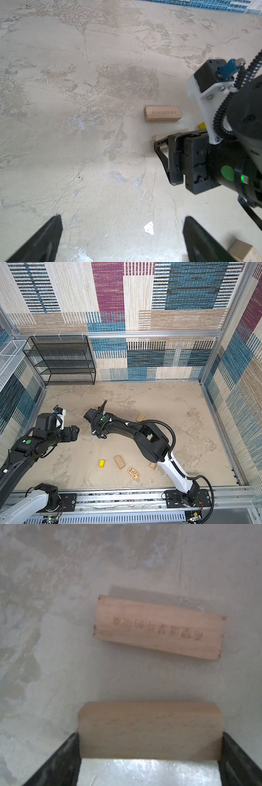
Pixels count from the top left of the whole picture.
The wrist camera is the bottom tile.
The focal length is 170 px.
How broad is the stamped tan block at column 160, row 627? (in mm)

24 mm

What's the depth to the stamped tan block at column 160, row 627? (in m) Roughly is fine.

0.10 m

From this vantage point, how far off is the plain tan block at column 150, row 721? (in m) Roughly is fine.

0.09 m

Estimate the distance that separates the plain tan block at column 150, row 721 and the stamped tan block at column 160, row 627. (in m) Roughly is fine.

0.05 m

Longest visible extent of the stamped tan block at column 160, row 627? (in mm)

74 mm

